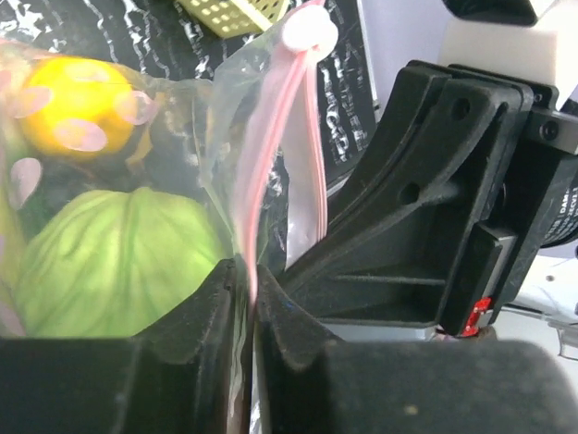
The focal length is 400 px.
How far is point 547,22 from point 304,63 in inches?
3.25

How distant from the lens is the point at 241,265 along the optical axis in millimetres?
130

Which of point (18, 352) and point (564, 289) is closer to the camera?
point (18, 352)

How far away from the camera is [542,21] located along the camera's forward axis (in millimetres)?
143

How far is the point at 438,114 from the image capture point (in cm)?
14.6

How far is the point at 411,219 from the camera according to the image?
163 millimetres

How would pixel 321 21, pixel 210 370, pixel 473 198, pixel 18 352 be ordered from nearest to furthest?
pixel 18 352 < pixel 210 370 < pixel 321 21 < pixel 473 198

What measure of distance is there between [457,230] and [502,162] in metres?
0.029

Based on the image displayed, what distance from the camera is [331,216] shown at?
0.167 meters

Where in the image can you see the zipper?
(267, 157)

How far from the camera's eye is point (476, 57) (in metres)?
0.160

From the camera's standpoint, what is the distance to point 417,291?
181mm

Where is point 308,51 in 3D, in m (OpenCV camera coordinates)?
(0.006, -0.052, 0.128)

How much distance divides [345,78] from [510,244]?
538 mm

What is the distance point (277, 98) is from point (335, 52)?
1.754ft

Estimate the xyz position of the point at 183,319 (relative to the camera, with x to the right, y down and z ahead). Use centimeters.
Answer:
(-2.3, 2.3, 8.7)

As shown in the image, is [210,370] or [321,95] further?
[321,95]

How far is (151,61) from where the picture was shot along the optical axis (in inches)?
15.71
